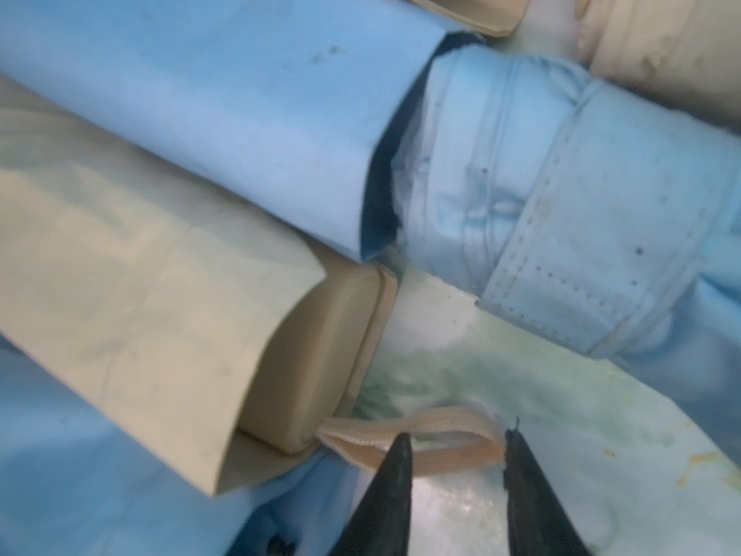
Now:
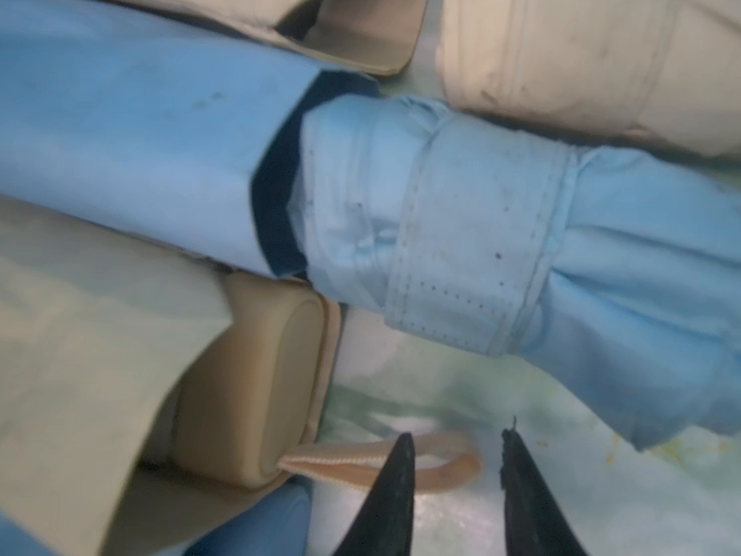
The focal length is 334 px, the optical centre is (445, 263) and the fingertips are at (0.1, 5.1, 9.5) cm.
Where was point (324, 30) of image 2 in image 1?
out of view
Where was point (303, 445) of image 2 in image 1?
[338, 417]
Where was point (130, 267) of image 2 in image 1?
[214, 206]
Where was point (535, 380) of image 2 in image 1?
[612, 385]
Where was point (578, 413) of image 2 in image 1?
[654, 429]
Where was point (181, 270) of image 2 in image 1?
[265, 218]
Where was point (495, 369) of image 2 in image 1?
[571, 367]
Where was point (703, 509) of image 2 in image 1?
out of view
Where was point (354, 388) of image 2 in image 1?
[414, 361]
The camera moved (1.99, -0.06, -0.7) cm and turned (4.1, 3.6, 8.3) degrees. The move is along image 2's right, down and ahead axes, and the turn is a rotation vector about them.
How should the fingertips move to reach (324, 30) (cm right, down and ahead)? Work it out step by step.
Match in image 1: out of view, so can't triangulate
Depth ≈ 11.6 cm
Right of the camera ≈ -4.2 cm
Down from the camera ≈ -7.6 cm
From the fingertips = (right, down, depth) − fingertips = (-4.2, -7.6, 11.6) − (0.1, 5.1, 9.5) = (-4.3, -12.7, 2.1) cm
Between the fingers? no
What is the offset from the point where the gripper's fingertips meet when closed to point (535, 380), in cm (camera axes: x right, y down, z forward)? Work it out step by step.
Match in image 1: (612, 385)
Lens distortion: small
Without the rotation = (612, 385) rotated by (-4.1, -3.6, -8.3) degrees = (608, 384)
Parallax in x = 608 − 535 = 73 px
Pixels from centre = 608 − 445 = 163 px
Depth = (focal length × move right − pixels from centre × move ahead) / parallax = (334 × 1.99 − 163 × (-0.7)) / 73 = (664.66 − (-114.1)) / 73 = 778.76 / 73 = 10.7 cm
Right of the camera ≈ 2.9 cm
Down from the camera ≈ 3.5 cm
From the fingertips = (right, down, depth) − fingertips = (2.9, 3.5, 10.7) − (0.1, 5.1, 9.5) = (2.8, -1.6, 1.2) cm
Between the fingers? no
